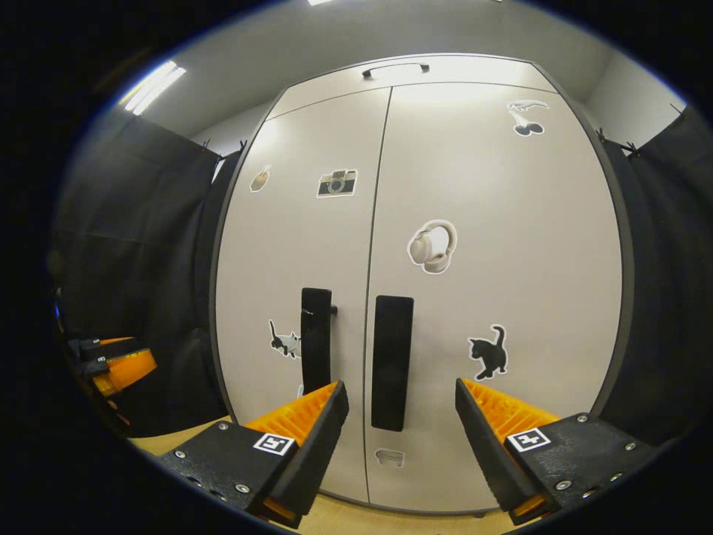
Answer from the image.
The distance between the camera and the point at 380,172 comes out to 243 mm.
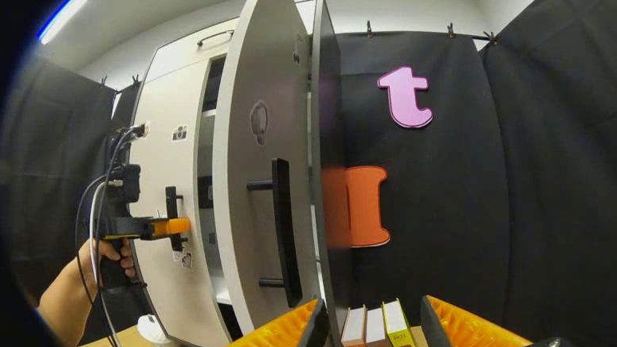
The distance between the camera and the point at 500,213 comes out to 665 mm.
